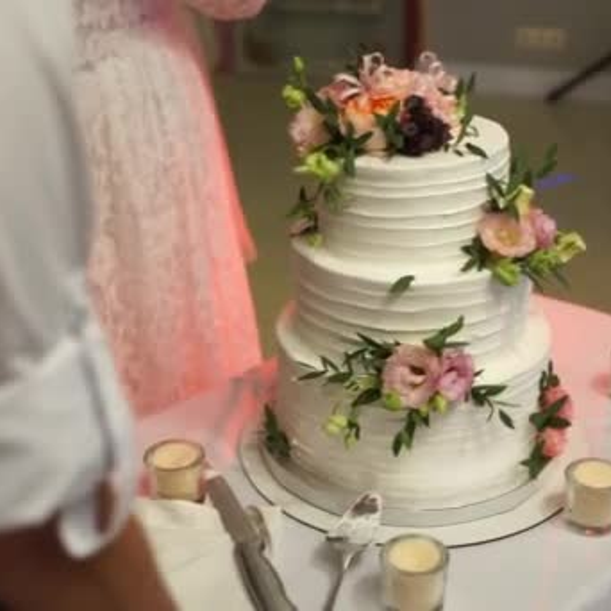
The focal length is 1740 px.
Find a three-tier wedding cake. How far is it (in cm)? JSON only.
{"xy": [415, 297], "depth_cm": 151.2}
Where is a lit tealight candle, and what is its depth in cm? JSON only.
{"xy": [594, 495], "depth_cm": 152.9}
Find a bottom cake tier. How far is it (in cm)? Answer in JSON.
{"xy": [435, 452], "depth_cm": 156.4}
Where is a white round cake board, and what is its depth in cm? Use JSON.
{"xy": [447, 535], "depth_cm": 154.2}
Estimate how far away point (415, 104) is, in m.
1.555
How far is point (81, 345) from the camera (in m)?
1.051
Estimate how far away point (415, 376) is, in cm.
151.0
